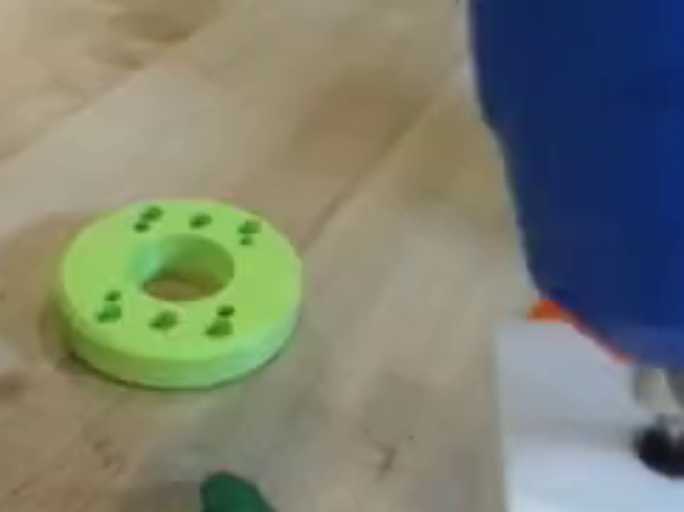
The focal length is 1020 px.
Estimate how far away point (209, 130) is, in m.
0.498
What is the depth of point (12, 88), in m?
0.499
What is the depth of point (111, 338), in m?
0.354
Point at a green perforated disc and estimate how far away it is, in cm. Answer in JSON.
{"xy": [181, 271], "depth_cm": 40.6}
